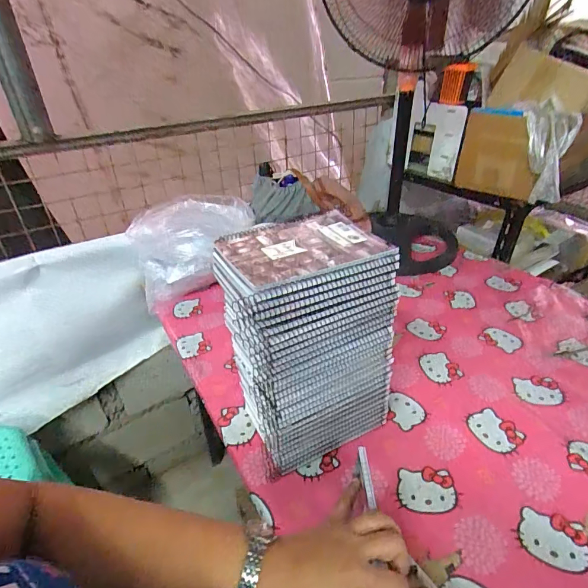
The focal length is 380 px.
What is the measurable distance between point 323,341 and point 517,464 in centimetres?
37.4

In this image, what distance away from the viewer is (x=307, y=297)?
437 mm

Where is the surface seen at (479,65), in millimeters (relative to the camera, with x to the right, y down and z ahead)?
(569, -699, 1166)

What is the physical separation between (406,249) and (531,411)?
2.019ft

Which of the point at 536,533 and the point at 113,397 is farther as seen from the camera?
the point at 113,397

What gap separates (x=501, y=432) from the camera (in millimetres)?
625

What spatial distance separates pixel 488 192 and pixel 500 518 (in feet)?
2.891

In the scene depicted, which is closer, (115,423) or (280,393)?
(280,393)

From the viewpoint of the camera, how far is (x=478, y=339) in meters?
0.820

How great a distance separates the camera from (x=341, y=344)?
502 millimetres

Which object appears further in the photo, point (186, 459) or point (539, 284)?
point (186, 459)

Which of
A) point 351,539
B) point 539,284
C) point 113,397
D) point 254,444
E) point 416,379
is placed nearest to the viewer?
point 351,539

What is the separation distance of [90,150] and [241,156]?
371 millimetres

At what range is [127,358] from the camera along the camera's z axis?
1046 mm

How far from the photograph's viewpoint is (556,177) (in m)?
0.929

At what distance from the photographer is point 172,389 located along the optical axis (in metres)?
1.213

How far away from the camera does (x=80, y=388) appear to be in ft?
3.245

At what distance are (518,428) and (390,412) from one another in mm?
207

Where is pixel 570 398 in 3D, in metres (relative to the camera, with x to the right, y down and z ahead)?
(0.494, 0.187, 0.680)

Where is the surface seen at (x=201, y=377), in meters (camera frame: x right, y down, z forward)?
(-0.185, 0.167, 0.766)

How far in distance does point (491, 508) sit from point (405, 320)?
1.360 ft

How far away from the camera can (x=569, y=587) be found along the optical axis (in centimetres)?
44.6

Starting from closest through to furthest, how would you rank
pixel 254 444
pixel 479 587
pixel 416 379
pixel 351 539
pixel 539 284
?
pixel 351 539 → pixel 479 587 → pixel 254 444 → pixel 416 379 → pixel 539 284
